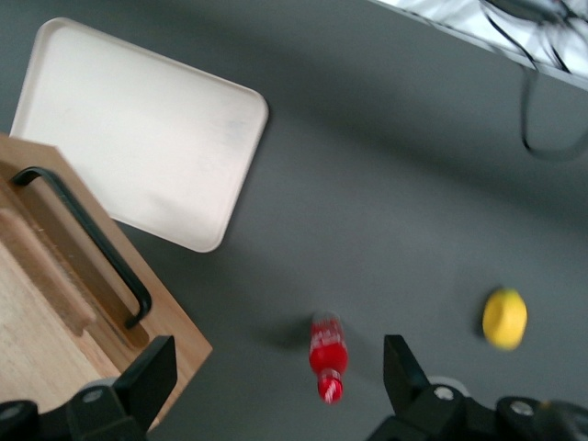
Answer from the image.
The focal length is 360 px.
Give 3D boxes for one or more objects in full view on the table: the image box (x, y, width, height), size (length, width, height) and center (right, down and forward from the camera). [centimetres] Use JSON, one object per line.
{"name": "red soda bottle", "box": [309, 312, 39, 92], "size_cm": [4.9, 4.2, 18.9], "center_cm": [4.7, 17.4, 48.7]}
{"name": "yellow lemon", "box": [482, 288, 45, 62], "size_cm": [8.6, 4.7, 5.2], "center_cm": [31.9, 14.7, 53.6]}

